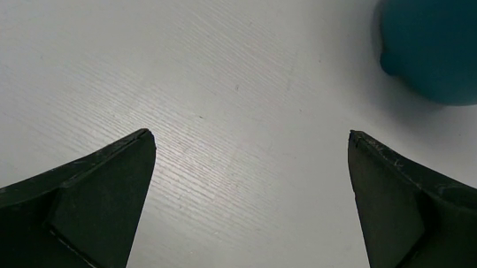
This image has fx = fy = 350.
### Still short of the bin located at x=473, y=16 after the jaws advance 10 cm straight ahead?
Yes

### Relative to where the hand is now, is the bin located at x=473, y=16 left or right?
right

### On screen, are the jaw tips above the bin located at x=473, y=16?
No

